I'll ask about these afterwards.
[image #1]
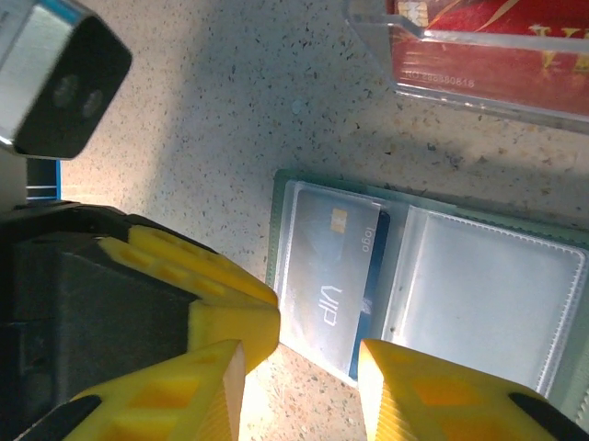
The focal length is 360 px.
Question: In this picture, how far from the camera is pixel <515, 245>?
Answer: 125mm

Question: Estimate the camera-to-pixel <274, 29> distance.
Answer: 205mm

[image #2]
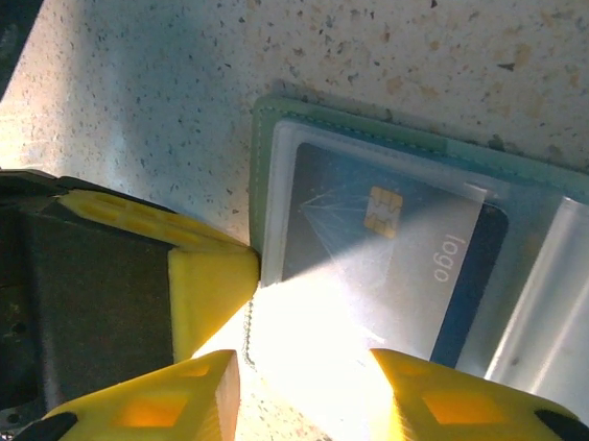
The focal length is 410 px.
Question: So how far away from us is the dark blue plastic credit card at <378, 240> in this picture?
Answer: 99mm

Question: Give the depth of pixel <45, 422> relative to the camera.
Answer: 61mm

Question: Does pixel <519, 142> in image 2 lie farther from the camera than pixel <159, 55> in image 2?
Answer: no

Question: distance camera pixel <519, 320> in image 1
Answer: 126mm

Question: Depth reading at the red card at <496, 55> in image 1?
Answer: 107mm

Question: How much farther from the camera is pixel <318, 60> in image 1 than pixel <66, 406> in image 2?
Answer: 120mm

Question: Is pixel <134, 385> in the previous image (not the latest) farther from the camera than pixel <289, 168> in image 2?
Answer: no

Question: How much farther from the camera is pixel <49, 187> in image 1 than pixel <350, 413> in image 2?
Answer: 448mm

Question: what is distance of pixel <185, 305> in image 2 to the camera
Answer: 110mm

